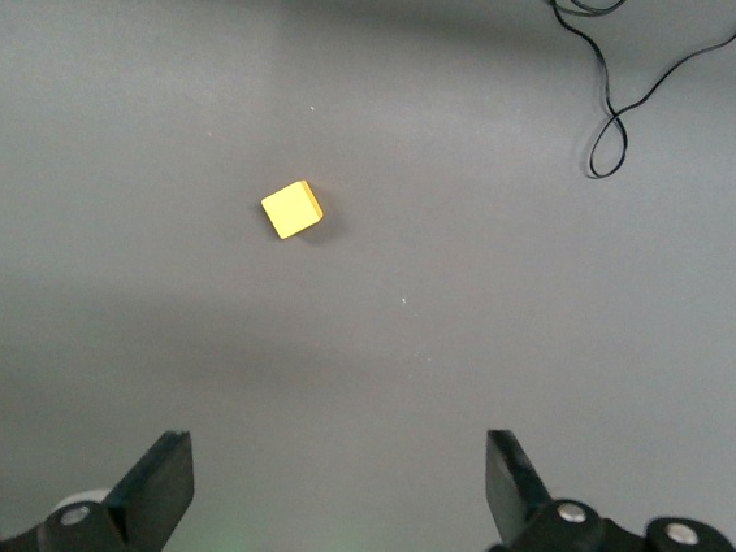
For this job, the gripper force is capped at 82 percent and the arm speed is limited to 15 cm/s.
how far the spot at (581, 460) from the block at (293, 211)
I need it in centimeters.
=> Roughly 50.4 centimeters.
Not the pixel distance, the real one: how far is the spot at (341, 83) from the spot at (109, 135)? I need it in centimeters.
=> Roughly 28.6 centimeters.
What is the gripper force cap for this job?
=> 82 percent
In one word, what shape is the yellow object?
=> Cube
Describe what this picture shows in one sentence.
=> A small yellow block sits on a plain grey surface, with a looped black cable at the upper right and two dark gripper fingers at the bottom edge.
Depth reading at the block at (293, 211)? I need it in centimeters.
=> Roughly 56.2 centimeters.
